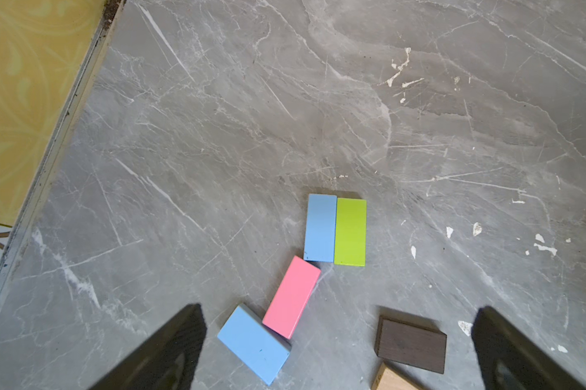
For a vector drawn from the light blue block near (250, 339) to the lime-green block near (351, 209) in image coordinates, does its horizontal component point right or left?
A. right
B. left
A. right
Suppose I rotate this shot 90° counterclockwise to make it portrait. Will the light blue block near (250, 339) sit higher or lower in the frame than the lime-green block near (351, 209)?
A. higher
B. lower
B. lower
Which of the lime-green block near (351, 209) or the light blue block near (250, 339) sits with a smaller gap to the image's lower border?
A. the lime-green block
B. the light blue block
B. the light blue block
